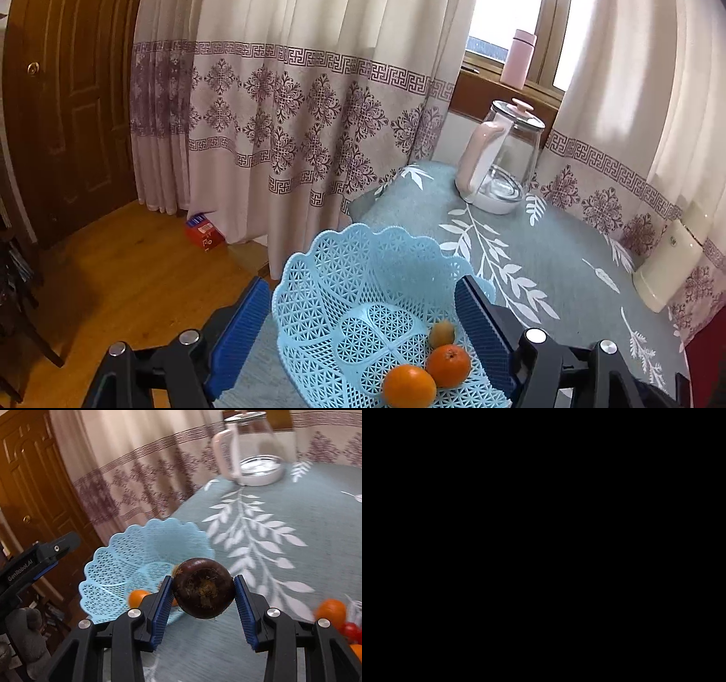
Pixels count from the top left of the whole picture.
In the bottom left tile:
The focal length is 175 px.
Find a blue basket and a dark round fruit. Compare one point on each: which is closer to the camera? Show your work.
Blue basket: pixel (126, 572), depth ≈ 29.4 cm
Dark round fruit: pixel (203, 588), depth ≈ 10.7 cm
Compare the depths: 10.7 < 29.4
Closer: dark round fruit
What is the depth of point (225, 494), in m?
0.43
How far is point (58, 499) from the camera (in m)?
1.22
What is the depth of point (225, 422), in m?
0.39
